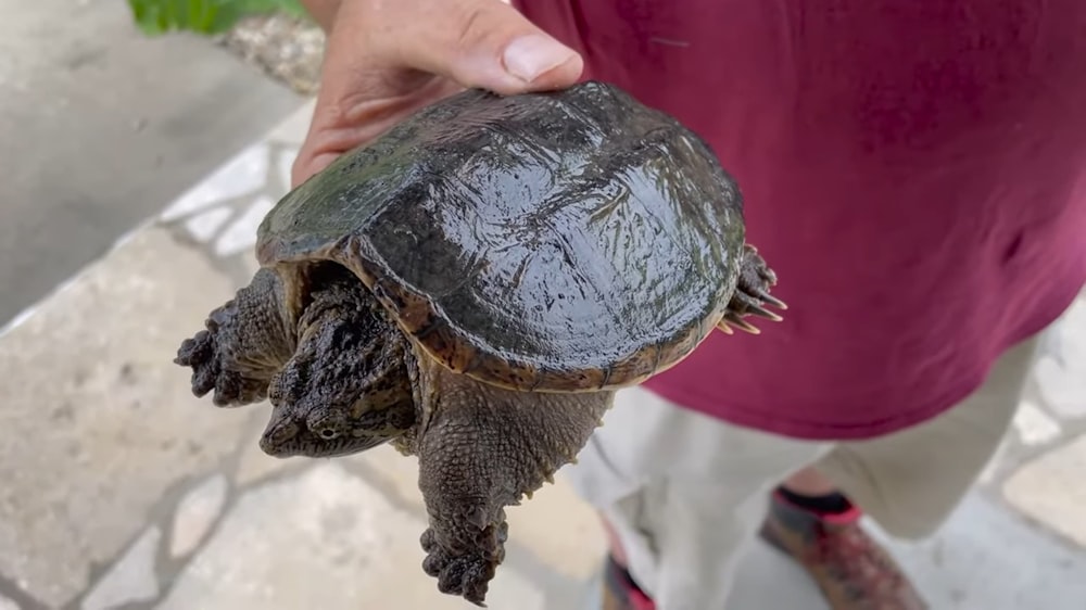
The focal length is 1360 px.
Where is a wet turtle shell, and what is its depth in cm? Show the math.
Pixel: (531, 234)
Edge pixels: (267, 215), (740, 254)
Size in the image = √((740 − 267)² + (254 − 215)²) = 475 px
True size ≈ 17.5 cm
Depth = focal length × true size ÷ size in the image = 1360 × 17.5 ÷ 475 = 50.1 cm
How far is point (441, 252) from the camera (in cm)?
48.6
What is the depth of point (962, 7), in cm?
50.7
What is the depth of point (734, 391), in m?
0.638
